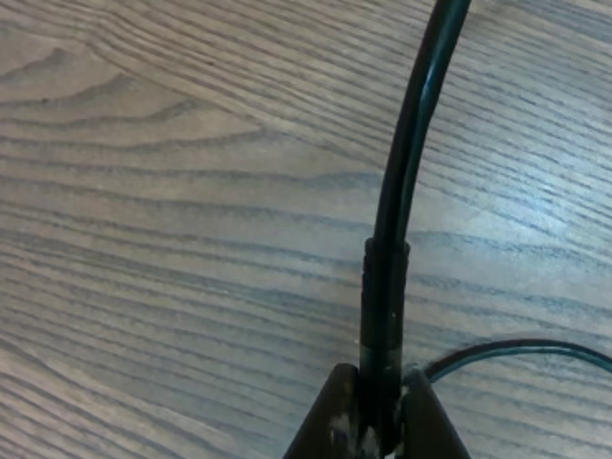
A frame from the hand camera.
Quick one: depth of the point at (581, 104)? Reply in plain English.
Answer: The depth at the point at (581, 104) is 19.5 centimeters.
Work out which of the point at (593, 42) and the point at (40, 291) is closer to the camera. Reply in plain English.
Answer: In the depth comparison of the point at (593, 42) and the point at (40, 291), the closer one is the point at (593, 42).
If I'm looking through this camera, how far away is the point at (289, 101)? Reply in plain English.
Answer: The point at (289, 101) has a depth from the camera of 21.9 centimeters.
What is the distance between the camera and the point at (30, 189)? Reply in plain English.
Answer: In this image, the depth of the point at (30, 189) is roughly 24.2 centimeters.
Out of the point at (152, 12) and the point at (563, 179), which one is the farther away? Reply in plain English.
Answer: Of the point at (152, 12) and the point at (563, 179), the one sitting further away is the point at (152, 12).
